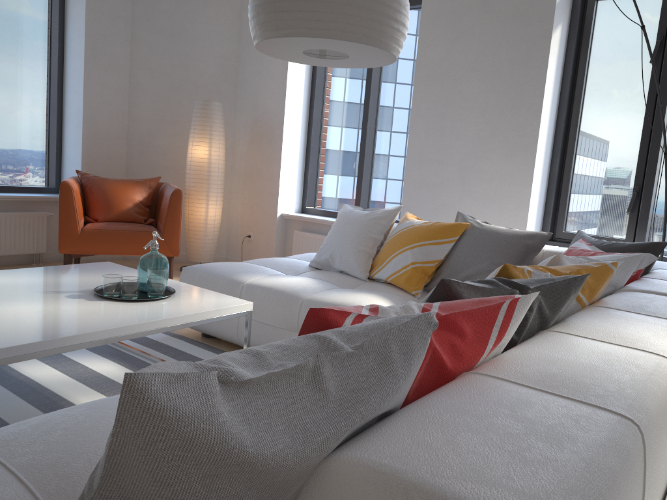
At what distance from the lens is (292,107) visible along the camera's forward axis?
5281 millimetres

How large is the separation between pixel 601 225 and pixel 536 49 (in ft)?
4.31

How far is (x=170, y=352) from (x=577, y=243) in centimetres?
209

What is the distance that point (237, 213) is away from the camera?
565cm

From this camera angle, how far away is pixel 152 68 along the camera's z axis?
5.43 meters

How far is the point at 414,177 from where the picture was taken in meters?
4.46

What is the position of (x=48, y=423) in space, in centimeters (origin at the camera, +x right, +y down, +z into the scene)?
(-63, 38, 127)

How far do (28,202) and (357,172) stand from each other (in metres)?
2.88

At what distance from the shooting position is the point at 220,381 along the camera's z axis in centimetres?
57

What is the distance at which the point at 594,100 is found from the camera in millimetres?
4092

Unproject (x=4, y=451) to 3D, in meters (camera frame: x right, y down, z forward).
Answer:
(-0.65, 0.40, 1.15)

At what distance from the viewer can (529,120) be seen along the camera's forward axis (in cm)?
391

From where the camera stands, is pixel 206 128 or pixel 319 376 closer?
pixel 319 376

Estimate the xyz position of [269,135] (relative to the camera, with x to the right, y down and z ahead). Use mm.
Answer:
(-593, -1057, 5341)

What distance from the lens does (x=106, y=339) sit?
1.93 metres

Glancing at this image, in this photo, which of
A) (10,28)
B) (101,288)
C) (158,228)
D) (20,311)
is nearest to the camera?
(20,311)

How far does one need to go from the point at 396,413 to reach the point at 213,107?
15.5 ft

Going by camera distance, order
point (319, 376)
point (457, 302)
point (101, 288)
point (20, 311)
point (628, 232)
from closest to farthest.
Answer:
point (319, 376) < point (457, 302) < point (20, 311) < point (101, 288) < point (628, 232)

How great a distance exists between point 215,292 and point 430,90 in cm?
256

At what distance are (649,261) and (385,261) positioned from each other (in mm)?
1365

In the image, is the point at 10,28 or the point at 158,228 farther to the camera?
the point at 10,28

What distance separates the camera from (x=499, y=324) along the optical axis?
1.07 m

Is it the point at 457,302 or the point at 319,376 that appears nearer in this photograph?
the point at 319,376
